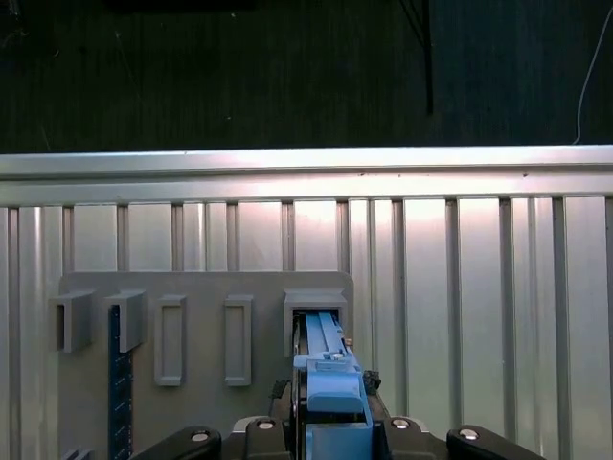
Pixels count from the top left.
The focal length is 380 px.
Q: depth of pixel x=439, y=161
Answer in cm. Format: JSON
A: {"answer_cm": 27.4}
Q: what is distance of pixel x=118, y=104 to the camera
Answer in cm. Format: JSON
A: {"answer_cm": 109.1}
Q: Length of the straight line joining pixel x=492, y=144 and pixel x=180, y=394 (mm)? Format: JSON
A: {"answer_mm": 1126}
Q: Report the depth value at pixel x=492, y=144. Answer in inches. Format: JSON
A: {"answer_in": 43.7}
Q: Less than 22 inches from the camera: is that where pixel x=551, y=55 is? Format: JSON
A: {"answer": false}
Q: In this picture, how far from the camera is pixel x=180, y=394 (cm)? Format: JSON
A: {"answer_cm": 25.9}
